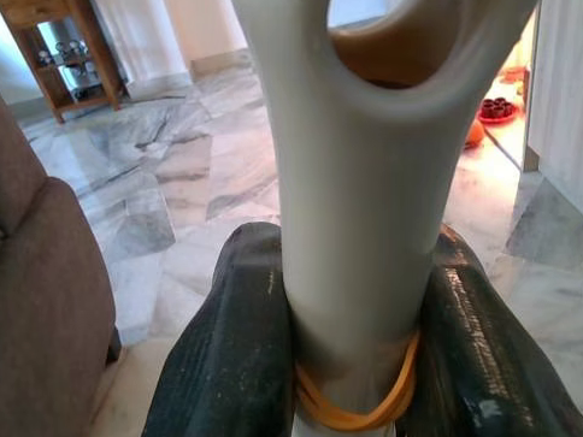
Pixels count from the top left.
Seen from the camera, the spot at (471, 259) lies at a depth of 0.076 m.
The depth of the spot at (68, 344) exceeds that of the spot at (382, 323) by 0.800 m.
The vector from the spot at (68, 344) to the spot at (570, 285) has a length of 1.015 m.
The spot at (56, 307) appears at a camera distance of 0.854 m.
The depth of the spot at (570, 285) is 1.049 m.
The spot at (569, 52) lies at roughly 1.073 m from the camera.
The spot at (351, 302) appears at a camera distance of 0.064 m.
